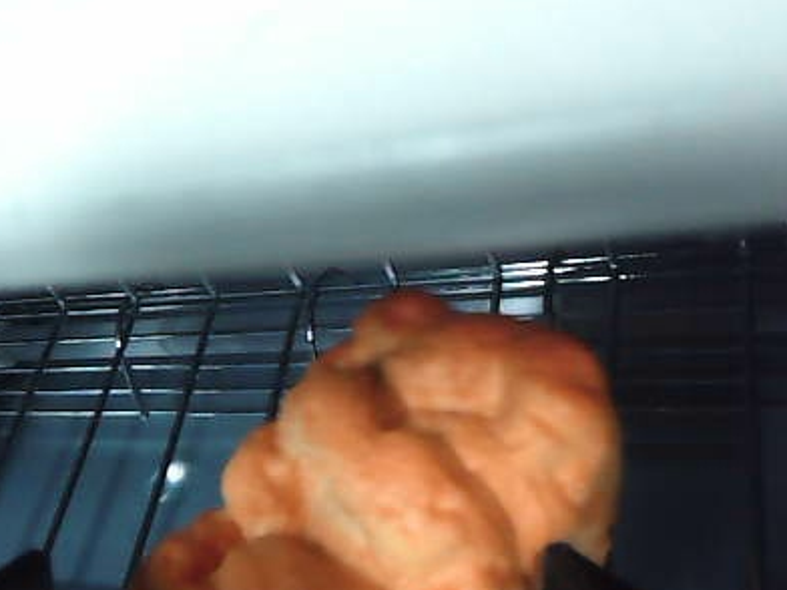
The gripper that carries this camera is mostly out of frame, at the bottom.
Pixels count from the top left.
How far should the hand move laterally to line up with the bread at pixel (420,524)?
Right 1.4 centimetres
